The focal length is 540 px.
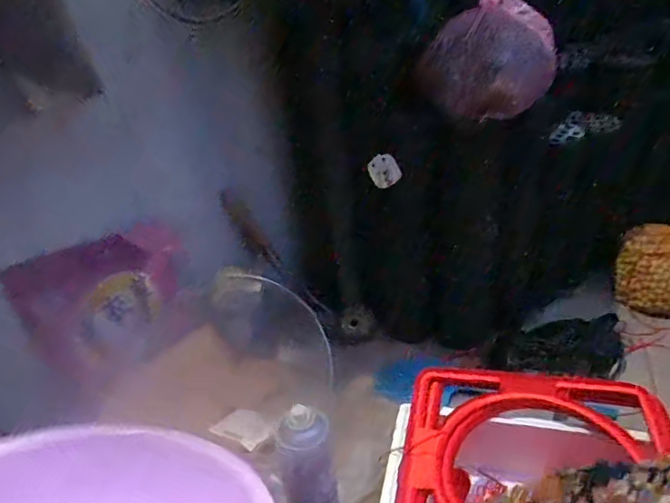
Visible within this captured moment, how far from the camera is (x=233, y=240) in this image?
3.504 ft

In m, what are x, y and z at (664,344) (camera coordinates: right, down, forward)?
(0.659, 0.186, 1.063)

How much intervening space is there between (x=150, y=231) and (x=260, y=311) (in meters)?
0.263

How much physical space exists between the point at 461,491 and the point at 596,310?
48.7cm

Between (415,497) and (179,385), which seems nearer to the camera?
(415,497)

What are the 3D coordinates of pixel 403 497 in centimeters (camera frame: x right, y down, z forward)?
(8.7, 30.8, 67.4)

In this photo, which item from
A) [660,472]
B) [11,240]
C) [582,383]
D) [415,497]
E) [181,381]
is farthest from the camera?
[181,381]

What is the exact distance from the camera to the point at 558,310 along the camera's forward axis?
1.077 metres

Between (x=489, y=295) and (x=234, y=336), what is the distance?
52.6 cm

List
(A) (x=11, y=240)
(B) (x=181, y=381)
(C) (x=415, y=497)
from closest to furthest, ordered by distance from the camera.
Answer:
(C) (x=415, y=497)
(A) (x=11, y=240)
(B) (x=181, y=381)

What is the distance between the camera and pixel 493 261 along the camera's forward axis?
1.043 m

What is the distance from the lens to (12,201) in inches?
36.03

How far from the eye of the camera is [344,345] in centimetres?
112.3

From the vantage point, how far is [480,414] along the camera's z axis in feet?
2.560

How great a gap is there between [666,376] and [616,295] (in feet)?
0.593

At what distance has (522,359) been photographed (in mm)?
1078

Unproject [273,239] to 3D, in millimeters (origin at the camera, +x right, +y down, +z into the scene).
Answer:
(-121, -24, 1062)

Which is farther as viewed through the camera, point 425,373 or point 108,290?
point 108,290

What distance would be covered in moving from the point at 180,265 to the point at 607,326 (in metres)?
0.863

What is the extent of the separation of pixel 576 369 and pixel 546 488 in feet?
2.544

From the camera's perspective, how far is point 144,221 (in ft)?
3.318

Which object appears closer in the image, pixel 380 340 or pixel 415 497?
pixel 415 497

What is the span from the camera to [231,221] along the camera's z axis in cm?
104.6
